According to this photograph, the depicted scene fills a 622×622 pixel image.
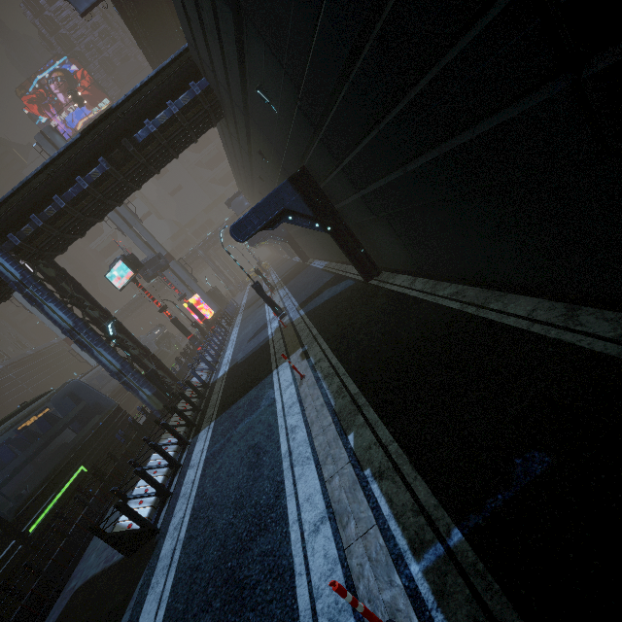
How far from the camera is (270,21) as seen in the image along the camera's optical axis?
22.3ft

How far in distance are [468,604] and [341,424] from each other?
11.8 feet

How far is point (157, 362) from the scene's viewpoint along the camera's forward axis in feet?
61.7

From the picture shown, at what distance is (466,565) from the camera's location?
315 cm

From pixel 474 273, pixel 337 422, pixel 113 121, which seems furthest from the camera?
pixel 113 121

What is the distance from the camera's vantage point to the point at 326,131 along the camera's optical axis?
306 inches

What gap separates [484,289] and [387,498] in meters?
4.78

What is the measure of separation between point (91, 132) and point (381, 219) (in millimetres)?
13547

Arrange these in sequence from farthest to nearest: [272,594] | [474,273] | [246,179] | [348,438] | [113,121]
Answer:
[246,179]
[113,121]
[474,273]
[348,438]
[272,594]

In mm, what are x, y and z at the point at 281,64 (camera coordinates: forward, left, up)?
(7816, 745, 6192)

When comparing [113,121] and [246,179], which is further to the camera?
[246,179]

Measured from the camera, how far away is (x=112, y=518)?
34.6 ft

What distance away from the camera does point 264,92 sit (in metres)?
9.88

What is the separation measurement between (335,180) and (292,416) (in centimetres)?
701

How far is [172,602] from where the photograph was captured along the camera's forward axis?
5.50m

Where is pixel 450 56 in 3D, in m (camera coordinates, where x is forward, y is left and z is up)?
(3.68, -1.65, 3.00)

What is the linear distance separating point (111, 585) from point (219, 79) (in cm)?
1667

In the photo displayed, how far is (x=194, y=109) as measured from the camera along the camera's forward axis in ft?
47.7

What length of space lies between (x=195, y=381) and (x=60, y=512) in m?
7.05

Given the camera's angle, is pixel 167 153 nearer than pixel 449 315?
No

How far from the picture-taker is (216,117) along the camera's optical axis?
53.2ft

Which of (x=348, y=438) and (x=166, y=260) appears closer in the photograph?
(x=348, y=438)

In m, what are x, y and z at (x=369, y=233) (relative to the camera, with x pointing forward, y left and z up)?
(11.07, -2.09, 2.75)
